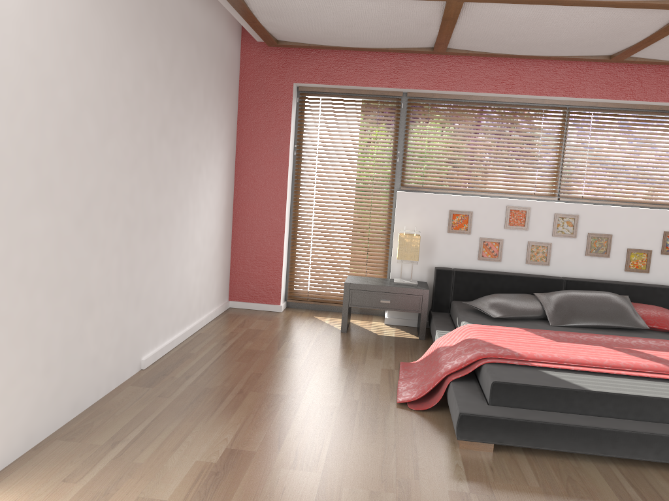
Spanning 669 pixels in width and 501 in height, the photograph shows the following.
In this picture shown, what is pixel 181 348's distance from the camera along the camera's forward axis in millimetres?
4108

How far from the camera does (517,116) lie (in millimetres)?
5255

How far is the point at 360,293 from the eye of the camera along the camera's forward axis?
480 cm

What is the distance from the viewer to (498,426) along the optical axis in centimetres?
275

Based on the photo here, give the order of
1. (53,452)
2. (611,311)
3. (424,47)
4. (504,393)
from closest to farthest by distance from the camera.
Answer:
(53,452) < (504,393) < (611,311) < (424,47)

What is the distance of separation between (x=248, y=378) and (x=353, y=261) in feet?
7.22

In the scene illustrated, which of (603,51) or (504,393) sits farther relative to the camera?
(603,51)

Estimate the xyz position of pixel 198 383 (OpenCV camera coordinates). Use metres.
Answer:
(-0.81, 0.79, 3.44)

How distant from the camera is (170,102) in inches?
147

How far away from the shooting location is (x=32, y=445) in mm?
2528

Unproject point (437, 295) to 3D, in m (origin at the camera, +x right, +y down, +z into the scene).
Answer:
(0.88, 0.38, 4.98)

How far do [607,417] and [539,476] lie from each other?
53 centimetres

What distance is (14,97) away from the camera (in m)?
2.23

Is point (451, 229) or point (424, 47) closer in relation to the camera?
point (424, 47)

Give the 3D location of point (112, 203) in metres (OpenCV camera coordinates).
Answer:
(-1.18, -0.25, 3.07)

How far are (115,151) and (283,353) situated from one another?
1.85 metres

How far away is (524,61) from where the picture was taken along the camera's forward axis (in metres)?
4.97

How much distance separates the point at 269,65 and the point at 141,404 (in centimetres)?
330

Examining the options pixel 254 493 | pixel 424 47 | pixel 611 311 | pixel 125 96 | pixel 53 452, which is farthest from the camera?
pixel 424 47

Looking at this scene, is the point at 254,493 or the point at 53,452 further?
the point at 53,452

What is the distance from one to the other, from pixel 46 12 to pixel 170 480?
1979mm

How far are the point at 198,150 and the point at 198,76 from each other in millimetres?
529

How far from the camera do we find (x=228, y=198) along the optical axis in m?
5.23
